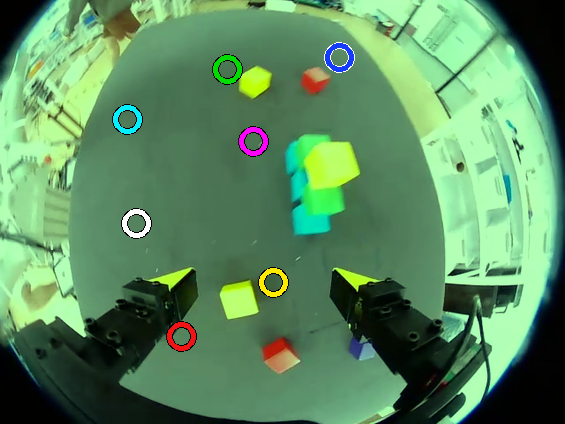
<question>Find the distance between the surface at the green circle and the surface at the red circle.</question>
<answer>~40.0 cm</answer>
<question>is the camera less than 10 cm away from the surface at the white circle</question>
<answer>No</answer>
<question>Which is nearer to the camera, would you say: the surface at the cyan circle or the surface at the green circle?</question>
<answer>The surface at the cyan circle</answer>
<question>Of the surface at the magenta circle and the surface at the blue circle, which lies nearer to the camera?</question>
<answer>The surface at the magenta circle</answer>
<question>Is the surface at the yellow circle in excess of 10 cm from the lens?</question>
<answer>Yes</answer>
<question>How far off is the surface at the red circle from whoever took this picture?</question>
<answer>~16.5 cm</answer>
